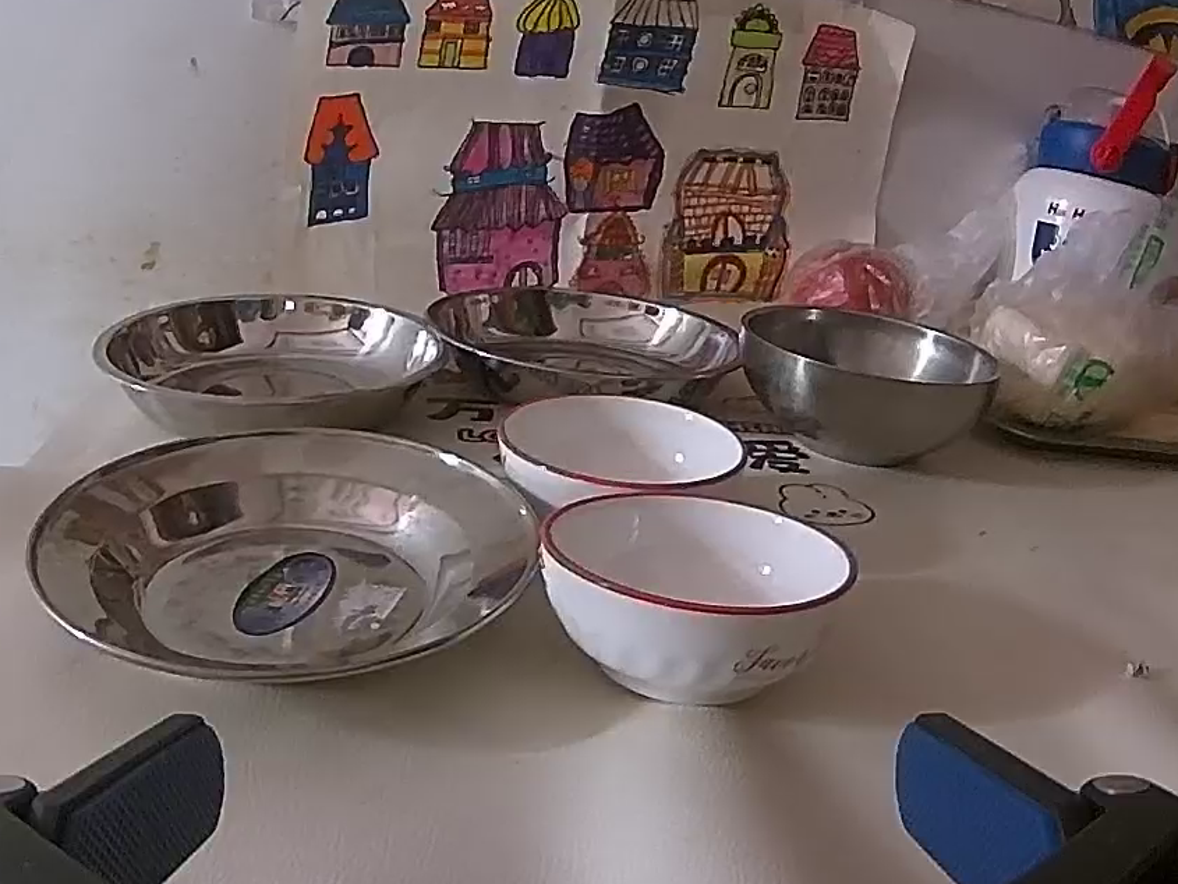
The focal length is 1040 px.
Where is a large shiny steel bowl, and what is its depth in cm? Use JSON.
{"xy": [853, 384], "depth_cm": 43.3}
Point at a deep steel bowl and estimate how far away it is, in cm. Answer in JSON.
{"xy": [653, 339], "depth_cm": 55.2}
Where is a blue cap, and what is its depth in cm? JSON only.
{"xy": [1062, 144], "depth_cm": 57.8}
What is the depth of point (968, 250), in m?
0.601
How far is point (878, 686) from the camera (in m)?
0.292
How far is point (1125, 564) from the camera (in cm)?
38.0
